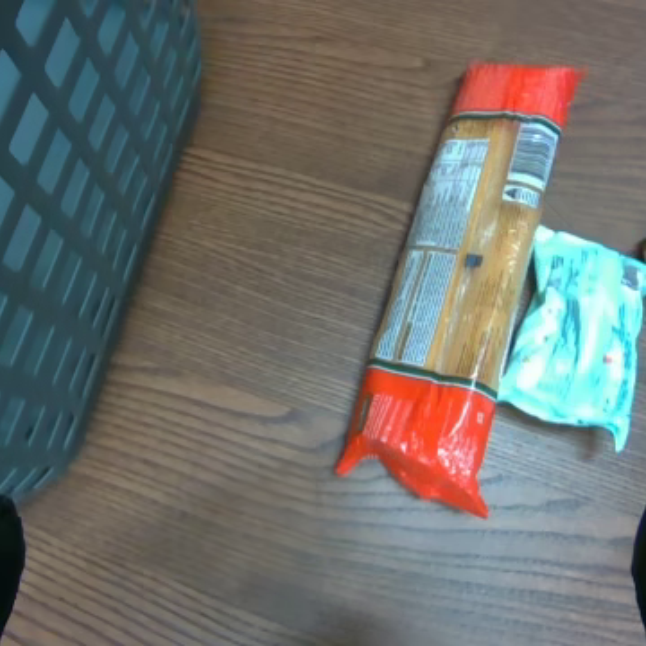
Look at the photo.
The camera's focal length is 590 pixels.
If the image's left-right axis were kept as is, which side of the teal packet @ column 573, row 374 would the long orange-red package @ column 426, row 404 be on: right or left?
Left
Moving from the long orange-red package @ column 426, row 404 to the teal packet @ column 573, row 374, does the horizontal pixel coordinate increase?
Yes
